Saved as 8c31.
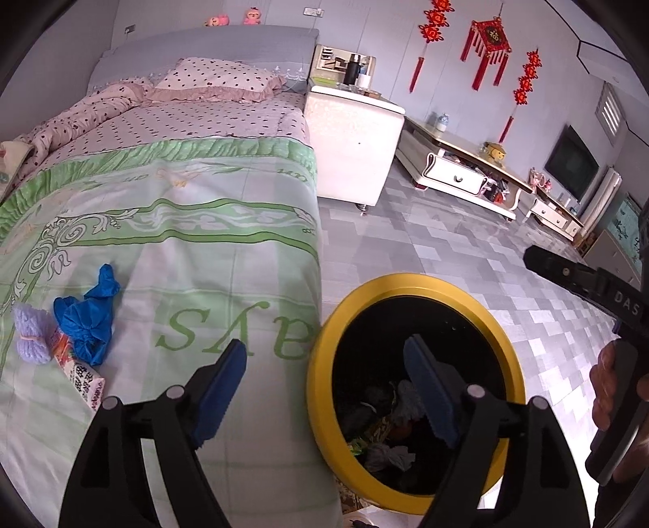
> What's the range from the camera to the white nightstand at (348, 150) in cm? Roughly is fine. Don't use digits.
One hundred six centimetres.
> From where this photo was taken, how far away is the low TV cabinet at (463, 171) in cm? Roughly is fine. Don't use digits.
One hundred sixty-four centimetres.
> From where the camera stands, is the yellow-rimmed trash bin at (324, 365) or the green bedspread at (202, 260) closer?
The yellow-rimmed trash bin.
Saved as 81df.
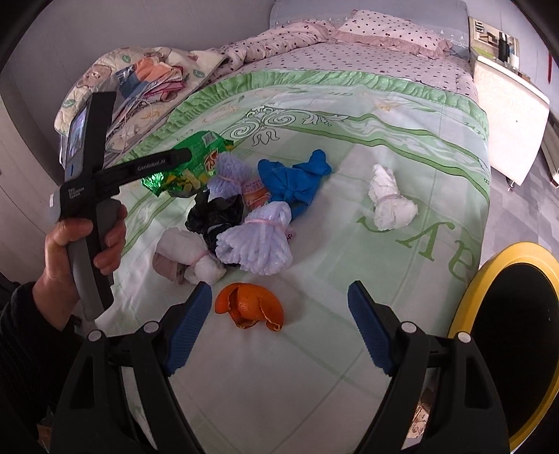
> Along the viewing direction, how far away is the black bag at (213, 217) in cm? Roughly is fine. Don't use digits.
Twenty-seven centimetres.
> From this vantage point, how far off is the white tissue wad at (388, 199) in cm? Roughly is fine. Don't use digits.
Twenty-one centimetres.
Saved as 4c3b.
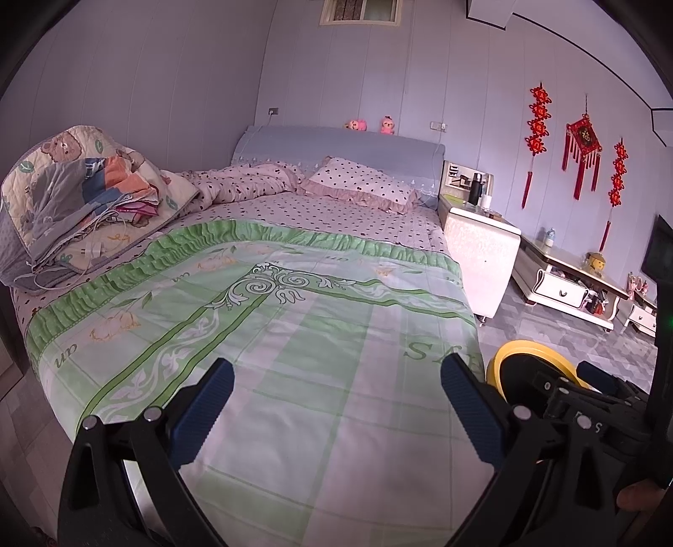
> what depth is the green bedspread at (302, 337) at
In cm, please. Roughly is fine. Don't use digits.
Forty-four centimetres.
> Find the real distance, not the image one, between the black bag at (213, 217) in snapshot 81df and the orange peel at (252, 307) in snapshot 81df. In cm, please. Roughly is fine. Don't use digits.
Thirteen centimetres.
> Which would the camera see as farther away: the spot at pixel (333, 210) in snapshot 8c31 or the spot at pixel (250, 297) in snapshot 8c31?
The spot at pixel (333, 210) in snapshot 8c31.
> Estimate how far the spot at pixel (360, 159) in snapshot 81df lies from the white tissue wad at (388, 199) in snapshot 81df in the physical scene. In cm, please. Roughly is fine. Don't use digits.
Twelve centimetres.
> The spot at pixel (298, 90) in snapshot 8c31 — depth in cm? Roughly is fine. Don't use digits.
One hundred thirty-eight centimetres.
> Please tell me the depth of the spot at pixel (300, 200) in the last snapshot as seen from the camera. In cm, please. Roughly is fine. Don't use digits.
One hundred fifty-eight centimetres.
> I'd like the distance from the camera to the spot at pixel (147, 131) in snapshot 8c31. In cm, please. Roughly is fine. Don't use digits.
Sixty-six centimetres.
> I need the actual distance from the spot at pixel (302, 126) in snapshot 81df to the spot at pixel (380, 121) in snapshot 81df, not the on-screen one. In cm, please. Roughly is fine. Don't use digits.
Sixteen centimetres.
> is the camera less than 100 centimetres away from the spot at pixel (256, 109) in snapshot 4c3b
No.
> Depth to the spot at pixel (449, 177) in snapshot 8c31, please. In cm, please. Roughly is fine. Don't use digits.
One hundred sixty-eight centimetres.
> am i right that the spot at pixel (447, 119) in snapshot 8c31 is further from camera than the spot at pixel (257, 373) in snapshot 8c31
Yes.
